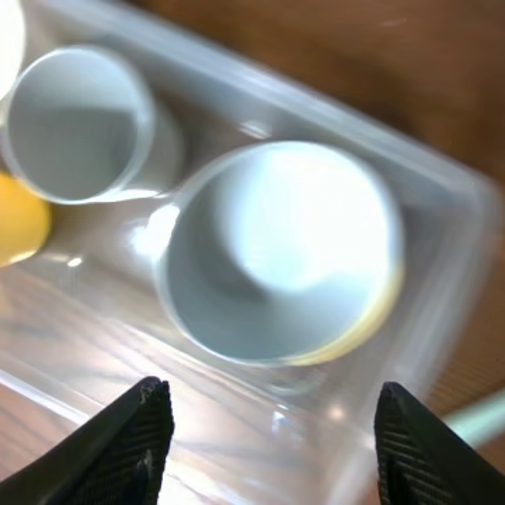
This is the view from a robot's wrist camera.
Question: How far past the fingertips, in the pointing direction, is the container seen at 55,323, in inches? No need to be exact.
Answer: 8 in

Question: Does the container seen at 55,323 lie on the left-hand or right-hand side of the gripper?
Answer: left

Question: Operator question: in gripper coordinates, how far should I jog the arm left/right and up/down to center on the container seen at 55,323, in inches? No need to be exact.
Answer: 6 in to the left, 4 in down

